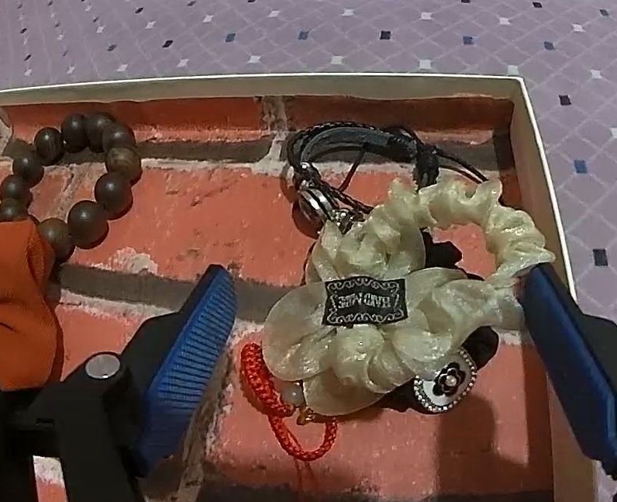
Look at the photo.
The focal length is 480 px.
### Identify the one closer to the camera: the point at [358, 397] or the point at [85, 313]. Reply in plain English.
When the point at [358, 397] and the point at [85, 313] are compared by distance to the camera, the closer is the point at [358, 397].

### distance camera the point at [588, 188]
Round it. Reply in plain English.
Relative to the camera, the point at [588, 188] sits at a depth of 19 cm.

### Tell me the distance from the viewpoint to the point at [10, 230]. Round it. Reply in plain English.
The camera sees the point at [10, 230] at a depth of 17 cm.

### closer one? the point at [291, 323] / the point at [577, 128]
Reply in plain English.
Measured from the camera, the closer of the point at [291, 323] and the point at [577, 128] is the point at [291, 323].

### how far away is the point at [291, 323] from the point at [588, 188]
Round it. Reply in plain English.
Between the point at [588, 188] and the point at [291, 323], the distance is 14 cm.

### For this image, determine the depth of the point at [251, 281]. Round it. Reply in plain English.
The distance between the lens and the point at [251, 281] is 19 cm.

